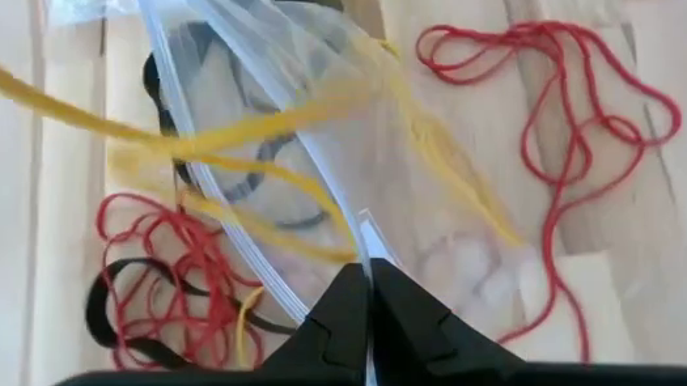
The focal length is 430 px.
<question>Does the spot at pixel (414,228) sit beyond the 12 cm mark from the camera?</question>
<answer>Yes</answer>
